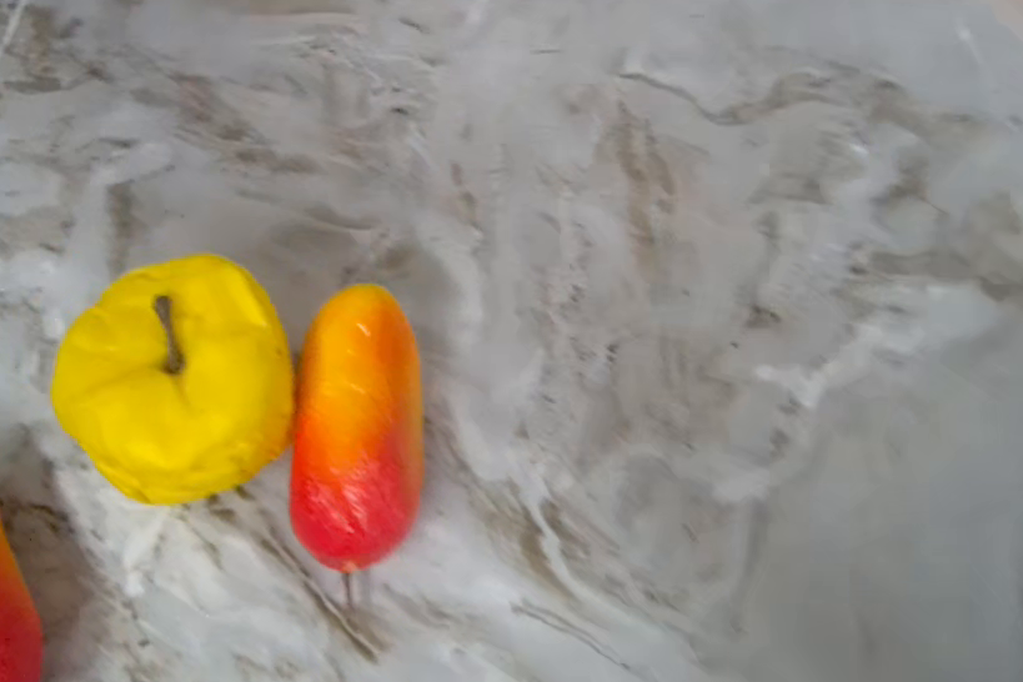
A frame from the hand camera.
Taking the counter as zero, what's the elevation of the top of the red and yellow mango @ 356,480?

Measured up from the counter, the highest point of the red and yellow mango @ 356,480 is at 4.2 cm.

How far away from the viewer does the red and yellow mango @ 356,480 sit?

In this image, the depth of the red and yellow mango @ 356,480 is roughly 24.6 cm.

